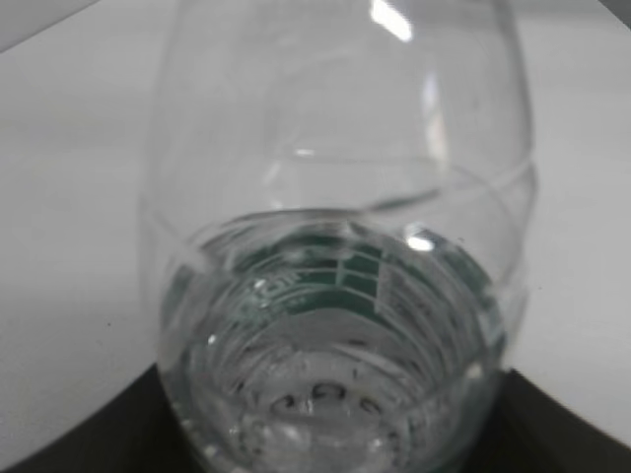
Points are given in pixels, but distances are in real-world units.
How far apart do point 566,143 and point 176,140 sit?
0.802 ft

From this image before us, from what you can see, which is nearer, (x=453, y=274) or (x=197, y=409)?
(x=197, y=409)

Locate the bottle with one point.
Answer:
(336, 245)

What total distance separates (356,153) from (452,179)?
6.1 cm

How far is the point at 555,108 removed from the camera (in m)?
0.337

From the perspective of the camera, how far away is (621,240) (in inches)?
9.17

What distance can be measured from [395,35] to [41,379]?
37.7 centimetres

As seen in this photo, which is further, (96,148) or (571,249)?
(96,148)

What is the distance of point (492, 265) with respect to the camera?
22.4cm

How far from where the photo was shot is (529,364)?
18.3 cm

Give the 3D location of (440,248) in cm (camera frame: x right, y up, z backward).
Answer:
(6.0, -1.4, -23.3)

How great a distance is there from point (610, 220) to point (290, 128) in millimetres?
193

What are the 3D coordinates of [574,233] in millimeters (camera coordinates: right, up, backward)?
(126, -6, -238)

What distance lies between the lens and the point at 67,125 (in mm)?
331

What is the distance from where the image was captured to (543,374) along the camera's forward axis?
0.587ft

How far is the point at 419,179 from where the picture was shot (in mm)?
280

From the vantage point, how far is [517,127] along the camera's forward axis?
323mm

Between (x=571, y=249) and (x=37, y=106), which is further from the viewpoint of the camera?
(x=37, y=106)
